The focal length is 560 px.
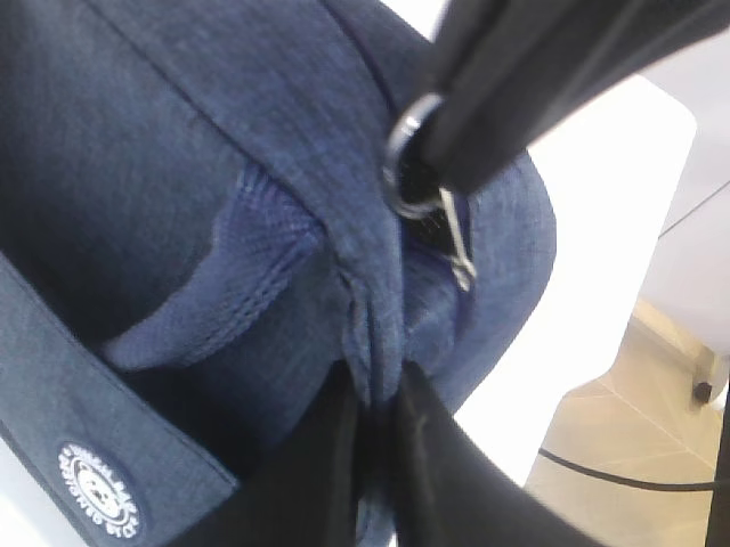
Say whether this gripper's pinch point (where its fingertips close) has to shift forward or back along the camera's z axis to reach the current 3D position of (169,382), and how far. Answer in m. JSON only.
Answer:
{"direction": "forward", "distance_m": 0.024}

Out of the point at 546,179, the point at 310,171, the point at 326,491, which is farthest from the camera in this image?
the point at 546,179

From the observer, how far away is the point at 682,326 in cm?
159.6

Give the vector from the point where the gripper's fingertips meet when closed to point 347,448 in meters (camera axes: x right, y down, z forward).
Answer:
(-0.005, -0.003, -0.036)

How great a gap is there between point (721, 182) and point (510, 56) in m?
1.345

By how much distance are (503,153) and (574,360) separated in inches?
13.03

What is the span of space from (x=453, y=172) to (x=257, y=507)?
0.057m

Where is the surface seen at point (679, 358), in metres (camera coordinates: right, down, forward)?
(0.862, 0.283, 1.556)

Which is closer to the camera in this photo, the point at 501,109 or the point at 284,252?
the point at 501,109

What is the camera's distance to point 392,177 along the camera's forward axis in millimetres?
99

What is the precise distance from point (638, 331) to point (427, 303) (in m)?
1.616

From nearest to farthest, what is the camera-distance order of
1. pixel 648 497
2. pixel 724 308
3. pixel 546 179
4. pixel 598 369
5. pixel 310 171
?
pixel 310 171 < pixel 598 369 < pixel 546 179 < pixel 648 497 < pixel 724 308

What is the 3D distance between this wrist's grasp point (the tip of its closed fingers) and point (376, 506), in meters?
0.021

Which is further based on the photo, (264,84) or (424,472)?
(264,84)

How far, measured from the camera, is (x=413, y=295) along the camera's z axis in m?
0.112

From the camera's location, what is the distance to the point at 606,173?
51.8cm

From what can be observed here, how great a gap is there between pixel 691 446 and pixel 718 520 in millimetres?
1158

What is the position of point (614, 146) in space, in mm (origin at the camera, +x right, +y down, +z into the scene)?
(242, -106, 549)

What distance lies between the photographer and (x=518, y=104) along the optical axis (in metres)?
0.080

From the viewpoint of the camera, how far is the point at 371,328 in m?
0.098

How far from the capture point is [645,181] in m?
0.536

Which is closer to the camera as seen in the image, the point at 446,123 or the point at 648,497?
the point at 446,123

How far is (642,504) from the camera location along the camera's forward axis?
125.2 cm

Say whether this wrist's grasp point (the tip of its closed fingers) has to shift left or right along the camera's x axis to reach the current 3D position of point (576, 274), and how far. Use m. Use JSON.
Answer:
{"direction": "right", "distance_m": 0.159}

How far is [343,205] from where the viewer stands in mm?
100

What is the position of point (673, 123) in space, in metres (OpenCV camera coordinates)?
(0.337, -0.144, 0.620)
